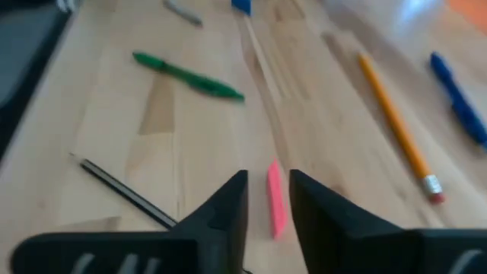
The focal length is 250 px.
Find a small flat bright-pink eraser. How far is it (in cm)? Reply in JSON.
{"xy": [275, 207], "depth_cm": 17.2}
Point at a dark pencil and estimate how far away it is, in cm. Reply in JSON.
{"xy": [125, 193], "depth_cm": 17.9}
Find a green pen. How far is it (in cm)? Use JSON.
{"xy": [187, 74], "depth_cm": 24.9}
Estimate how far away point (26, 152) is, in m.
0.198
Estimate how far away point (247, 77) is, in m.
0.259
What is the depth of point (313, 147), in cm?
20.7
